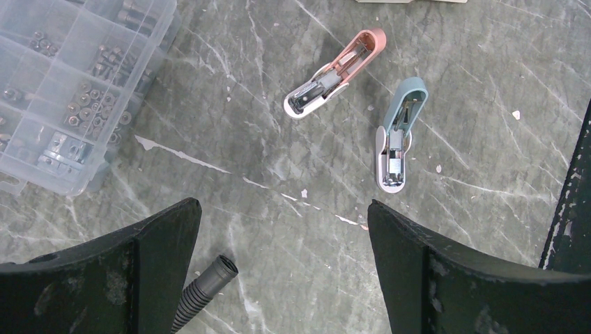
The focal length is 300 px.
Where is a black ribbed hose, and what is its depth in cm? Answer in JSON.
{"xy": [203, 288], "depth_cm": 26.6}
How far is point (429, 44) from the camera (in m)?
0.322
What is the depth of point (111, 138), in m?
0.261
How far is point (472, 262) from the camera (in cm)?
7.4
